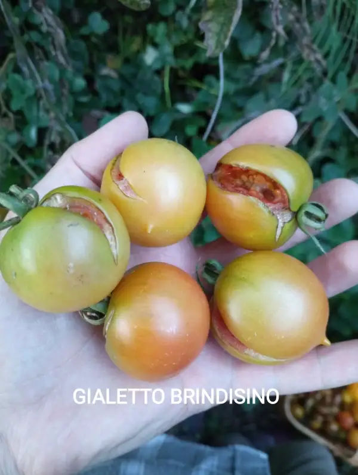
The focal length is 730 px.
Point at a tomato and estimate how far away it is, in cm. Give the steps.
Position in the image: (269, 308)
Edge pixels: (214, 291), (326, 326)
Size in the image = √((326 − 214)² + (326 − 291)²) = 117 px
Real size ≈ 4.1 cm
Depth = focal length × real size ÷ size in the image = 730 × 4.1 ÷ 117 = 25.6 cm
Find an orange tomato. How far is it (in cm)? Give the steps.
Position in the image: (156, 322)
Edge pixels: (140, 379), (172, 266)
Size in the image = √((172 − 140)² + (379 − 266)²) = 117 px
Real size ≈ 4.1 cm
Depth = focal length × real size ÷ size in the image = 730 × 4.1 ÷ 117 = 25.6 cm
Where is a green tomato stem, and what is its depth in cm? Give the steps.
Position in the image: (312, 220)
Edge pixels: (309, 201), (323, 253)
Size in the image = √((323 − 309)² + (253 − 201)²) = 54 px
Real size ≈ 1.9 cm
Depth = focal length × real size ÷ size in the image = 730 × 1.9 ÷ 54 = 25.7 cm
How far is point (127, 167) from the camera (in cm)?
25.9
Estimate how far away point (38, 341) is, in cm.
25.8
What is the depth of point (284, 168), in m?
0.262
